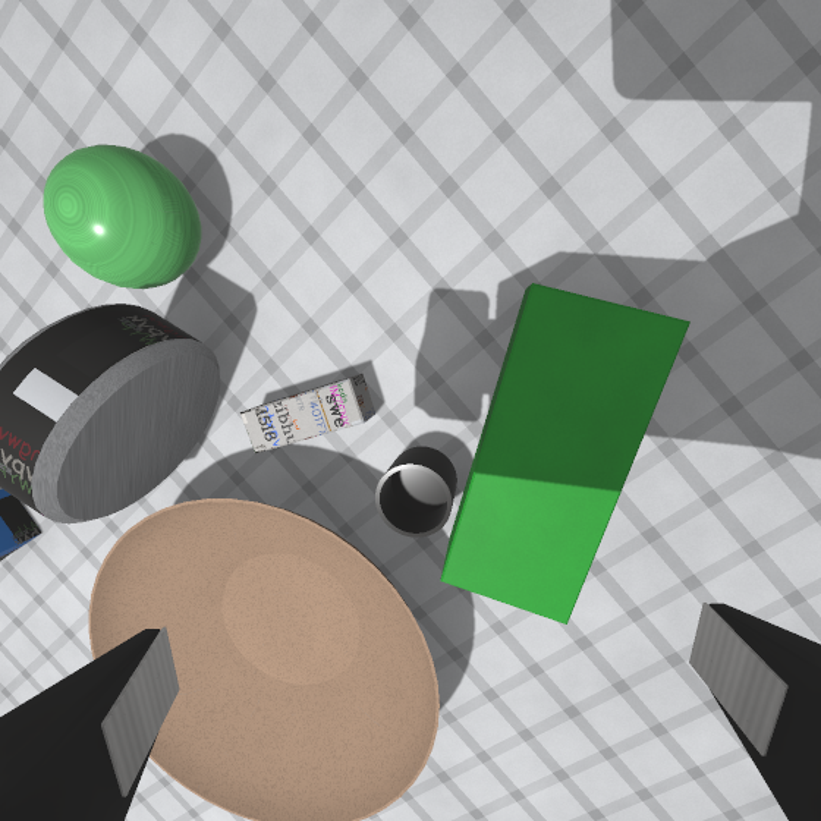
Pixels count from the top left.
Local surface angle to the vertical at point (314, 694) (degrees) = 59
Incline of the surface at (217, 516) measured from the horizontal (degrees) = 41
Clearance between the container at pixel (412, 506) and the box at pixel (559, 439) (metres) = 0.003
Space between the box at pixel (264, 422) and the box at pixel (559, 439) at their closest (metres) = 0.048
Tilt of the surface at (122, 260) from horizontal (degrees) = 50
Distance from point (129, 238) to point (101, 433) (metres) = 0.071
